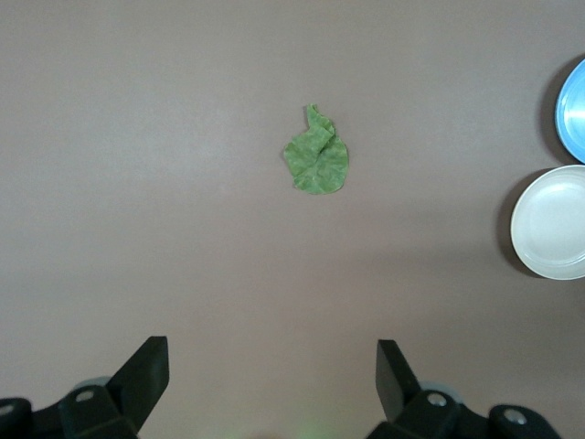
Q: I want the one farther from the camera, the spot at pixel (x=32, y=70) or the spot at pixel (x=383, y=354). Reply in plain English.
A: I think the spot at pixel (x=32, y=70).
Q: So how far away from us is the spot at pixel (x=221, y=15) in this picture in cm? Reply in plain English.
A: 58.3 cm from the camera.
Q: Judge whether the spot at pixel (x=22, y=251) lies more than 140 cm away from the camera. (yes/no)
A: no
